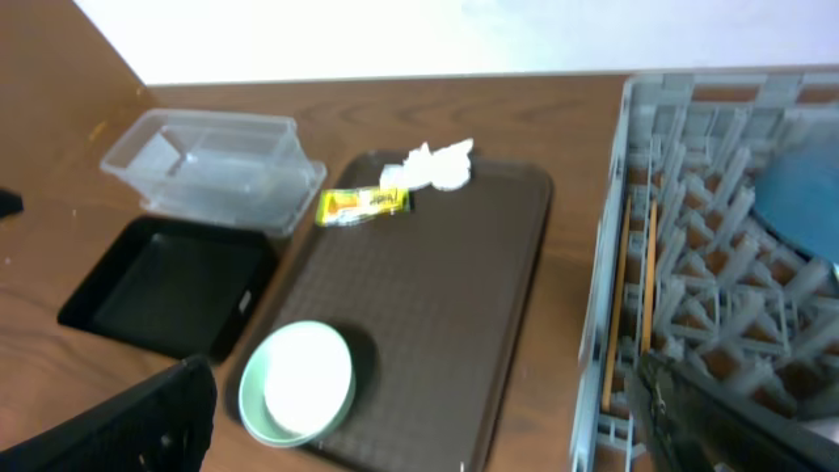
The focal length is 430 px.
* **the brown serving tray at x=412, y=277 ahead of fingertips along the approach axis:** 0.372 m
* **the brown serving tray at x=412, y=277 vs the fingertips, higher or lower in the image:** higher
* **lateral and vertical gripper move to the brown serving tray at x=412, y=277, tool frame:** left by 0.007 m, then down by 0.188 m
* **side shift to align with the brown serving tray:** left by 0.007 m
